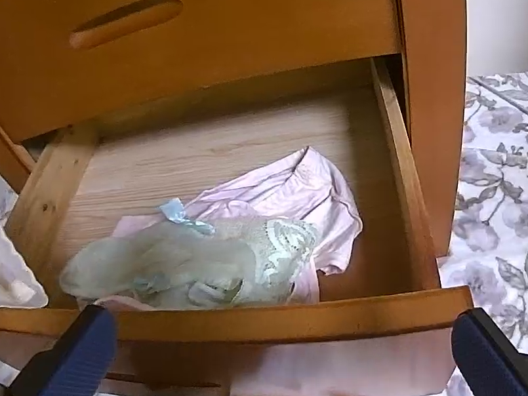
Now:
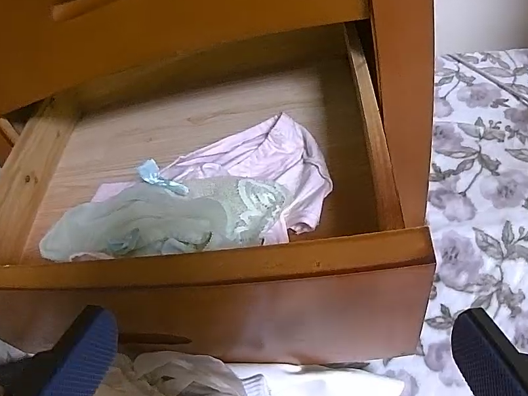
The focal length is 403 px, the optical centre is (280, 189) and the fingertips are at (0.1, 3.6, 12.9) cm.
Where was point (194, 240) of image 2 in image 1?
[223, 284]
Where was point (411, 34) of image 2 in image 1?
[444, 70]
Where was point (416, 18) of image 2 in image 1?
[450, 53]
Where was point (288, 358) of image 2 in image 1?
out of view
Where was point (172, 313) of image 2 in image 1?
[201, 361]
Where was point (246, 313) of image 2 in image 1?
[279, 360]
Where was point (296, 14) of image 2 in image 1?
[326, 48]
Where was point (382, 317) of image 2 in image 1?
[419, 366]
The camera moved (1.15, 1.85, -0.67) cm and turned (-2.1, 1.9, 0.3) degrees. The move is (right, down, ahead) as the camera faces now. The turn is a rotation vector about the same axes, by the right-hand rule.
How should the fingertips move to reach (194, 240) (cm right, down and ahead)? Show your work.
In image 1: (223, 284)
Lens distortion: too large to triangulate
Depth ~ 25.4 cm
Right of the camera = (x - centre x) * depth / focal length = (194 - 280) * 25.4 / 403 = -5.4 cm
Down from the camera = (y - centre y) * depth / focal length = (240 - 189) * 25.4 / 403 = 3.2 cm
Offset = (right, down, depth) - fingertips = (-5.4, 3.2, 25.4) - (0.1, 3.6, 12.9) = (-5.5, -0.4, 12.5) cm
If I closed now, would that point be between the fingertips? no
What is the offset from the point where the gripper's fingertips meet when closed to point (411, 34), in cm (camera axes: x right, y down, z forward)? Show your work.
In image 1: (444, 70)
Lens distortion: too large to triangulate
Depth ~ 27.7 cm
Right of the camera ~ 9.9 cm
Down from the camera ~ -11.7 cm
Offset = (right, down, depth) - fingertips = (9.9, -11.7, 27.7) - (0.1, 3.6, 12.9) = (9.8, -15.3, 14.8) cm
If I closed now, would that point be between the fingertips? no
